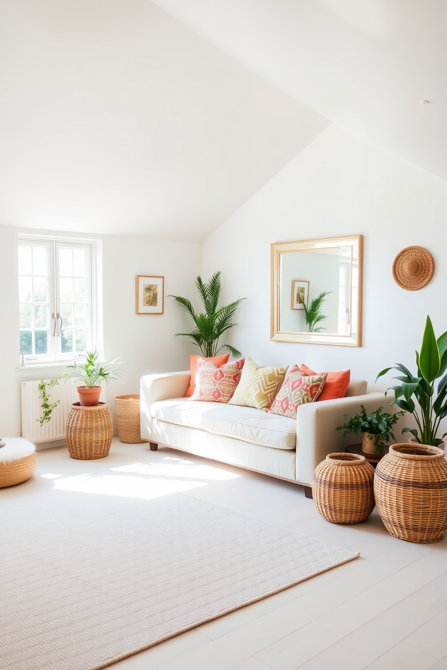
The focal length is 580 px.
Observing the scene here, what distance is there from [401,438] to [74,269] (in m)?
3.44

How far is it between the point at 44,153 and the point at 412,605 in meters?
3.88

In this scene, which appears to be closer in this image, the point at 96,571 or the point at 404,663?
the point at 404,663

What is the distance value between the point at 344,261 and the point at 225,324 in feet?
5.38

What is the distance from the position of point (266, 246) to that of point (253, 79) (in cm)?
179

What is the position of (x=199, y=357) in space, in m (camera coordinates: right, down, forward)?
(-0.23, 0.22, 5.60)

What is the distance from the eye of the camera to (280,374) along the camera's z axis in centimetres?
498

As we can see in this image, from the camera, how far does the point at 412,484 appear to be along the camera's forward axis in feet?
10.5

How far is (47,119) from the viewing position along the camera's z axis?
4.12 m

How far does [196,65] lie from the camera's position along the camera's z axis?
13.5 ft

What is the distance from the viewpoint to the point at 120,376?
19.5ft

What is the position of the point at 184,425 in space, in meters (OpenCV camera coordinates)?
(-0.34, 0.79, 5.04)

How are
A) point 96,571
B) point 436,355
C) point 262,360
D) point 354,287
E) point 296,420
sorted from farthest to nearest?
point 262,360 → point 354,287 → point 296,420 → point 436,355 → point 96,571

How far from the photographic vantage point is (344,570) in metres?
2.90

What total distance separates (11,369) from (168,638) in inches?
133

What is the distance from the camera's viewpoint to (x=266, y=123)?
491 cm

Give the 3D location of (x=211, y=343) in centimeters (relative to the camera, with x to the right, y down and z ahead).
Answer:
(-13, 9, 616)

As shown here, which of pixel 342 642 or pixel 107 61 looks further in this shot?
pixel 107 61

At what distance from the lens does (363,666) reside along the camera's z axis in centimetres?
212

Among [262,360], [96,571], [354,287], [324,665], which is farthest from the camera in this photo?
[262,360]

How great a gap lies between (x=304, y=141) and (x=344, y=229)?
932mm

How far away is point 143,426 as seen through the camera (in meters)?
5.46
